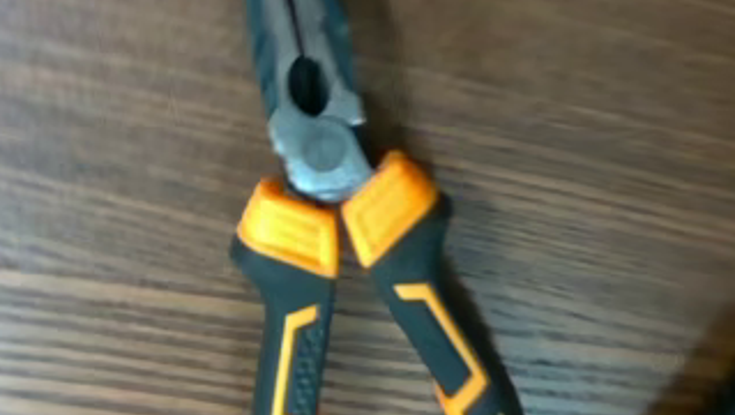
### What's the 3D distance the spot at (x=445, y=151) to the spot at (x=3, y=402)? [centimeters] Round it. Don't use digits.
eleven centimetres

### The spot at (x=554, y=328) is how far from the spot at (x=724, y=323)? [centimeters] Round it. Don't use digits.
four centimetres

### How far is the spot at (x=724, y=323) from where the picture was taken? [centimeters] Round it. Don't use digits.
seventeen centimetres

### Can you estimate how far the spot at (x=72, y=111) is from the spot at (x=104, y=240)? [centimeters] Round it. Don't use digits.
three centimetres

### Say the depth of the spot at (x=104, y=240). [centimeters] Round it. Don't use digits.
sixteen centimetres

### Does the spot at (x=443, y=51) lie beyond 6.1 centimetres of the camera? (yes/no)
yes

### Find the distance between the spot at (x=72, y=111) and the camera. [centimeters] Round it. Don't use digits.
fifteen centimetres

